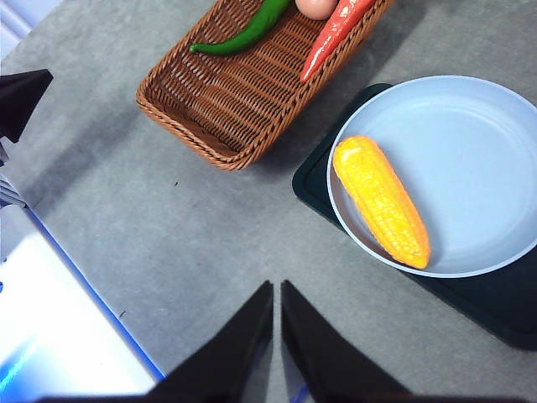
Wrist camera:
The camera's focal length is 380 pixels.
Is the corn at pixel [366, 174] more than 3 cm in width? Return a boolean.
true

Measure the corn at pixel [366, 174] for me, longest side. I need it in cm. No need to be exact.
~13 cm

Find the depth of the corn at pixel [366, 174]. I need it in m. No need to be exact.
~0.33 m

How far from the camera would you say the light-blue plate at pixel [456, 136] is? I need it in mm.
~368 mm

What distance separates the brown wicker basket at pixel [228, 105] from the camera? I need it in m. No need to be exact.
~0.47 m

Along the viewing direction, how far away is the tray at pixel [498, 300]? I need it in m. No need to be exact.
~0.31 m

